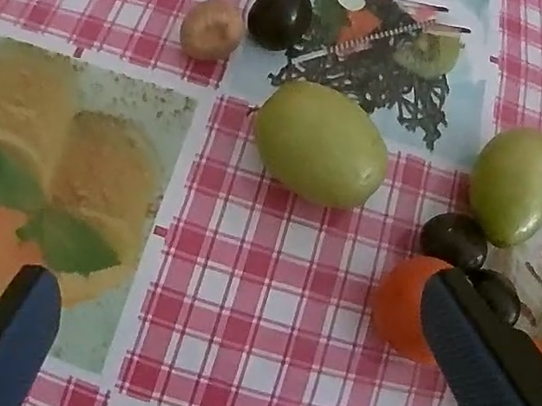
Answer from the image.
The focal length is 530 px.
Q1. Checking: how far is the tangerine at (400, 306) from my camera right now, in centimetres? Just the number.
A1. 16.7

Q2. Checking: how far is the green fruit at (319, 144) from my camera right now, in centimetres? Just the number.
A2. 18.2

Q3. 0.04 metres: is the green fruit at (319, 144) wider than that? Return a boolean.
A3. True

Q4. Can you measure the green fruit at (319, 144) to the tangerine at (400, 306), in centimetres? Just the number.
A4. 6.3

